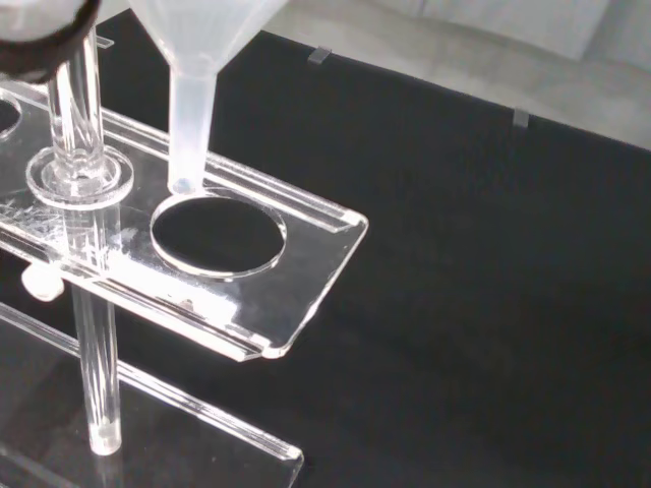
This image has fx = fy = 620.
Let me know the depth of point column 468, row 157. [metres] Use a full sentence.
Relative to the camera, point column 468, row 157 sits at a depth of 0.644m.
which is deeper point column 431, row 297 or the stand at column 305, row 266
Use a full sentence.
From the camera's viewpoint, the farther of point column 431, row 297 and the stand at column 305, row 266 is point column 431, row 297.
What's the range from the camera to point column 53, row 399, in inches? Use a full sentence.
The distance from the camera to point column 53, row 399 is 14.0in.
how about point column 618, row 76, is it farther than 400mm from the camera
yes
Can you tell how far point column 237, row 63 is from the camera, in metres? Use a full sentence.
The distance from the camera to point column 237, row 63 is 0.710m.
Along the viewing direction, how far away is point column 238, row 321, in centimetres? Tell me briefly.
Point column 238, row 321 lies at roughly 18.2cm from the camera.
